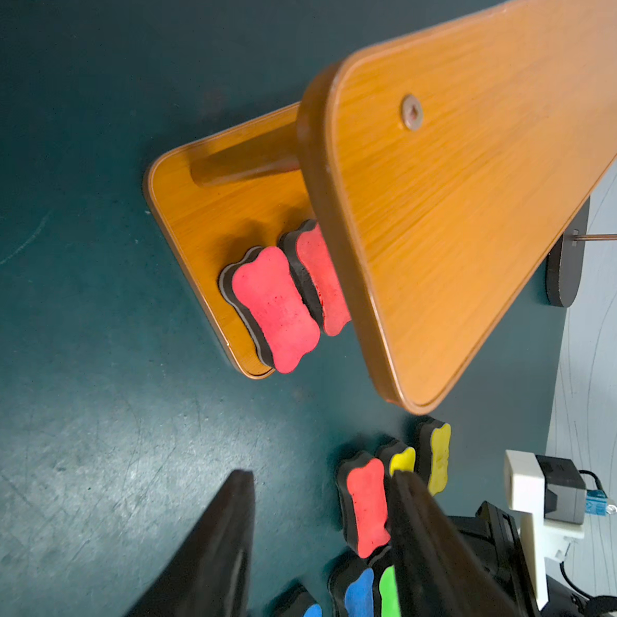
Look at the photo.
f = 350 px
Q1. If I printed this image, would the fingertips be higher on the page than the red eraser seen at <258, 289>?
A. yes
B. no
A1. B

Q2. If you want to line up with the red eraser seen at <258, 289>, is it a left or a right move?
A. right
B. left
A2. B

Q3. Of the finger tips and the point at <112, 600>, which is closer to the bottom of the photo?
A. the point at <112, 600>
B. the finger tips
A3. A

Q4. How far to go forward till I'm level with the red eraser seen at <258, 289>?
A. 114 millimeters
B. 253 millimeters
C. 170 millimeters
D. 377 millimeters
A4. A

